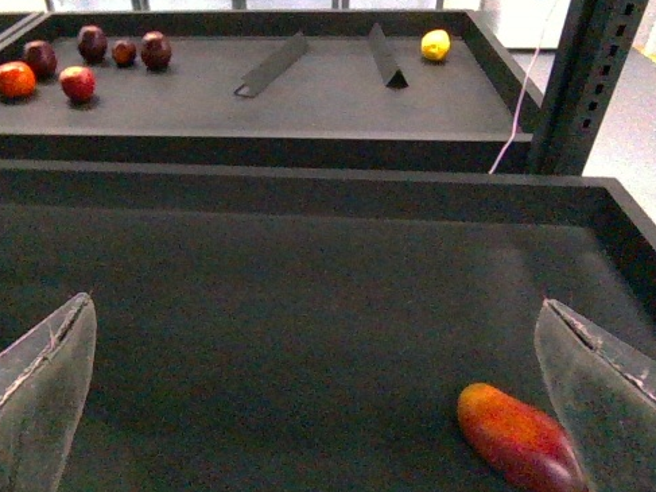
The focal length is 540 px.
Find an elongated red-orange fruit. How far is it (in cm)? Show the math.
Location: (515, 436)
Edges: (506, 479), (542, 411)
Size in the image = √((542 − 506)² + (479 − 411)²) = 77 px
Real size ≈ 6.8 cm
Distance = focal length × real size / size in the image = 540 × 6.8 / 77 = 47.7 cm
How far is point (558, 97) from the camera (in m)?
0.764
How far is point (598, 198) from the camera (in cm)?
75.9
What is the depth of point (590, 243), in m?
0.755
